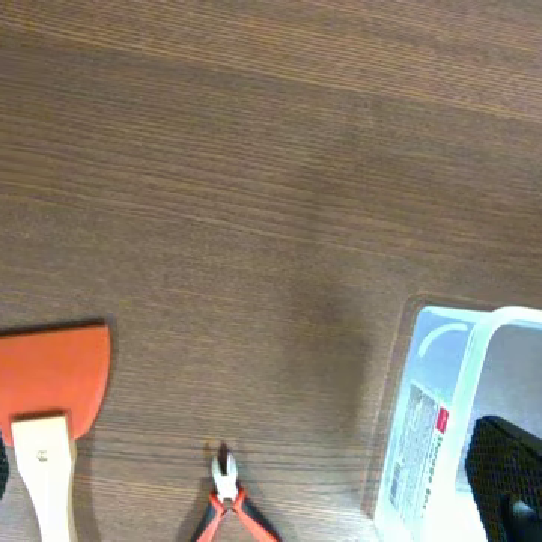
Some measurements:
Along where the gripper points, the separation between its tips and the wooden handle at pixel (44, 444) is 15.8cm.
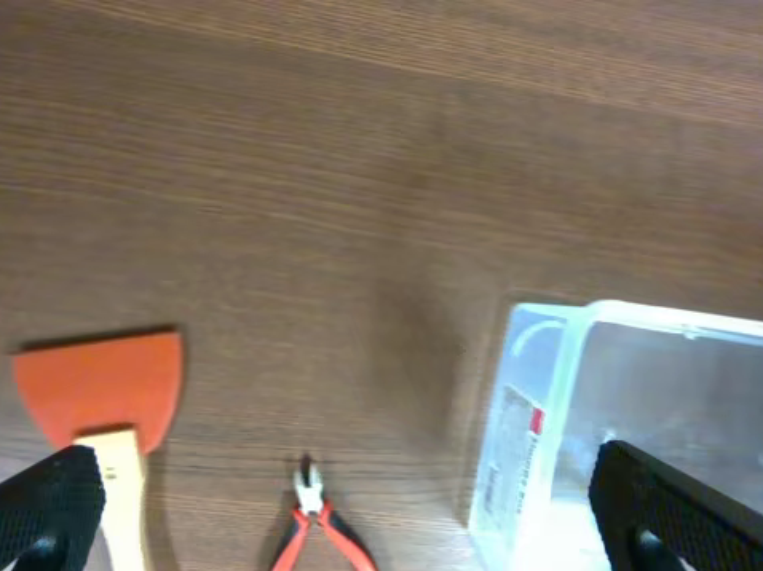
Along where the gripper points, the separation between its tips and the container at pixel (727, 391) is 21.8cm.
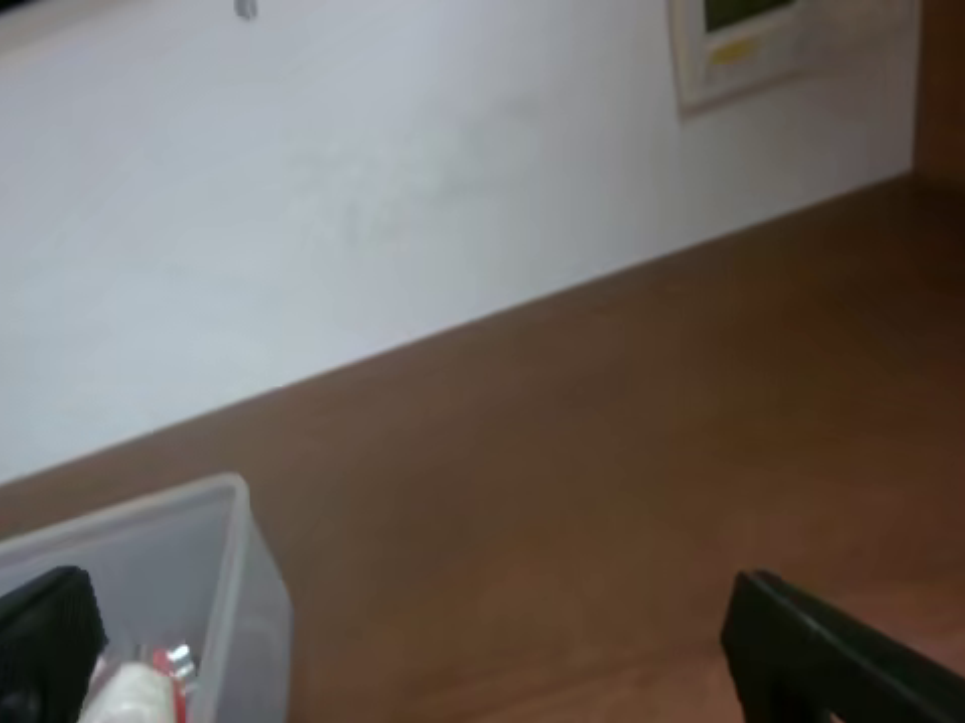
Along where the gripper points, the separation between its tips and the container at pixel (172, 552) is 23.8cm.
